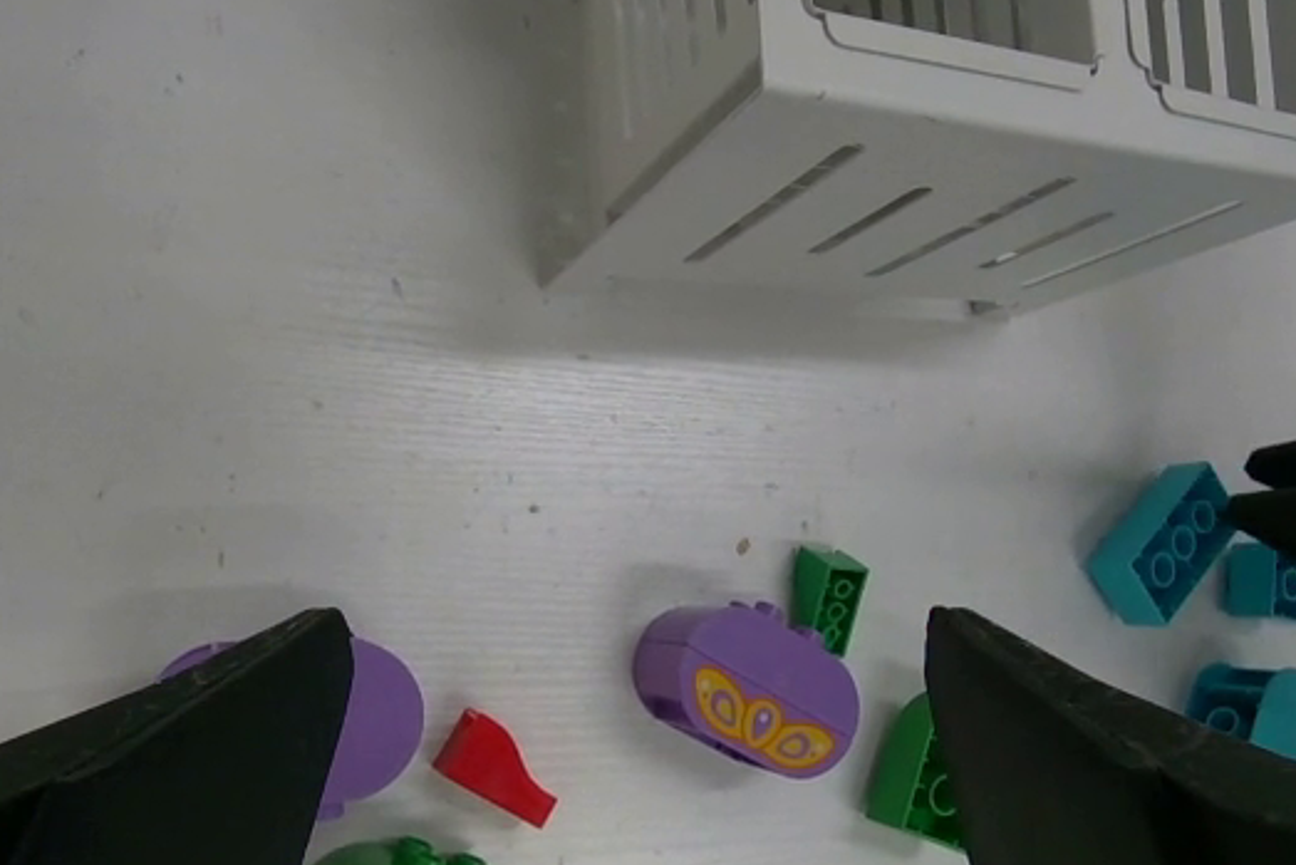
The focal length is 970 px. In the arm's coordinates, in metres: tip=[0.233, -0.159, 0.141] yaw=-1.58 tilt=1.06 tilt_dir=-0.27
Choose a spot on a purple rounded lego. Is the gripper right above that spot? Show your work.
Purple rounded lego: pixel (752, 685)
Spot straight below the gripper: (444, 634)
Gap right in the image ~ 0.080 m
Gap up in the image ~ -0.015 m
Image right, in the arm's axes = (cos(yaw), sin(yaw)) = (cos(-1.58), sin(-1.58)) = (-0.009, -1.000)
Image up, in the arm's axes = (-sin(yaw), cos(yaw)) = (1.000, -0.009)
Move = gap right * image right + gap up * image up = 0.080 * (-0.009, -1.000) + (-0.015) * (1.000, -0.009) = (-0.016, -0.080) m
New position = tip + move = (0.233, -0.159) + (-0.016, -0.080) = (0.217, -0.239) m
Distance to move = sqrt((-0.016)**2 + (-0.080)**2) = 0.082 m
Lined up (within 0.02 m)? 0.082 >= 0.02, so no
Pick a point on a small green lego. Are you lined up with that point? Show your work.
Small green lego: pixel (828, 578)
Spot straight below the gripper: (444, 634)
Gap right in the image ~ 0.119 m
Gap up in the image ~ 0.017 m
Image right, in the arm's axes = (cos(yaw), sin(yaw)) = (cos(-1.58), sin(-1.58)) = (-0.009, -1.000)
Image up, in the arm's axes = (-sin(yaw), cos(yaw)) = (1.000, -0.009)
Move = gap right * image right + gap up * image up = 0.119 * (-0.009, -1.000) + 0.017 * (1.000, -0.009) = (0.016, -0.119) m
New position = tip + move = (0.233, -0.159) + (0.016, -0.119) = (0.249, -0.278) m
Distance to move = sqrt(0.016**2 + (-0.119)**2) = 0.120 m
Lined up (within 0.02 m)? 0.120 >= 0.02, so no
